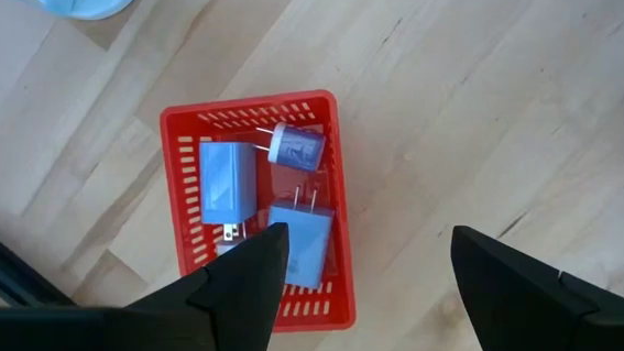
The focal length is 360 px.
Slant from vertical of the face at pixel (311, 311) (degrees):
10
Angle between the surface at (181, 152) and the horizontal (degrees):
78
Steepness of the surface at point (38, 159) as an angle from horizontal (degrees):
0
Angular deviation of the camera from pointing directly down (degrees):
9
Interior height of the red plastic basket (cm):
5.6
